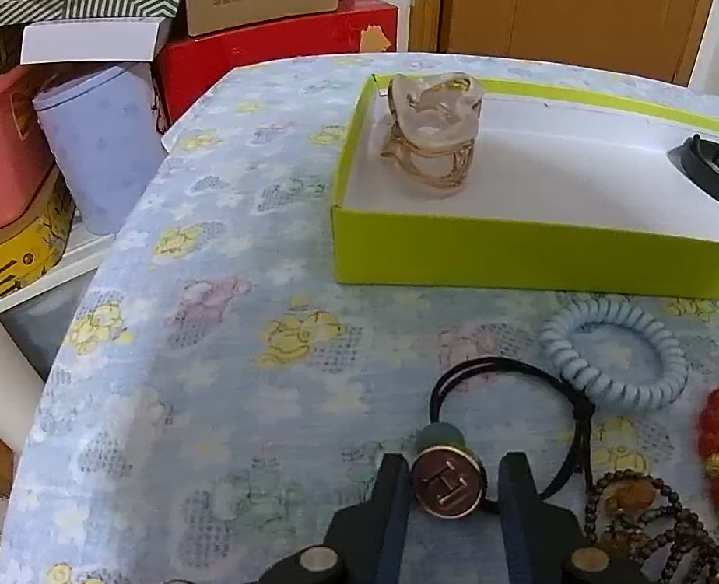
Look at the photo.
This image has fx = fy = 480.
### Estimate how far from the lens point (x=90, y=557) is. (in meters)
0.11

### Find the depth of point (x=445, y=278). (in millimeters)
175

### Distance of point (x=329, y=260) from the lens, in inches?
8

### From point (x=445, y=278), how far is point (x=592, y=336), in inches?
2

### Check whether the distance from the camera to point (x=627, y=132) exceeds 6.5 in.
Yes.

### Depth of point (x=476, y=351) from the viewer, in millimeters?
156

